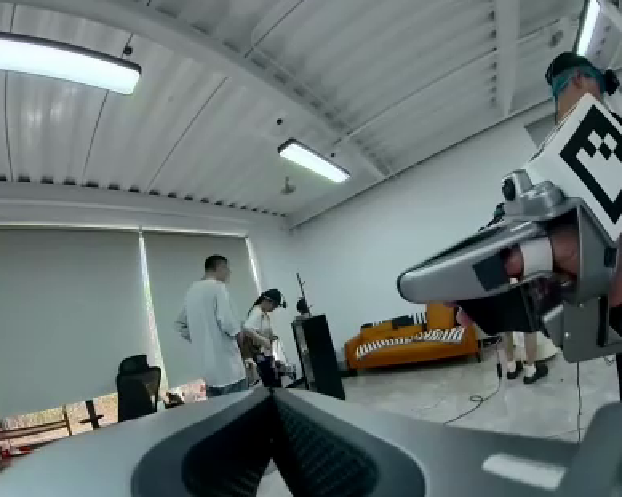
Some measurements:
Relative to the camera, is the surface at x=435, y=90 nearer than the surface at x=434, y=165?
yes
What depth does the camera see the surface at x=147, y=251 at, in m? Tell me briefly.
Approximately 2.45 m.
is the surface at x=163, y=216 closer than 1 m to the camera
no
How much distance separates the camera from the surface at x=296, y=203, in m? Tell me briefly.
4.27 m or so.
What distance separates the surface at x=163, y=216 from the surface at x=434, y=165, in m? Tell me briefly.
Straight line: 3.70 m.
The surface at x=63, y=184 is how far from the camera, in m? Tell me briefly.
1.58 m, roughly.
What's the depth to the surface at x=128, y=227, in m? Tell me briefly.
Approximately 2.27 m.
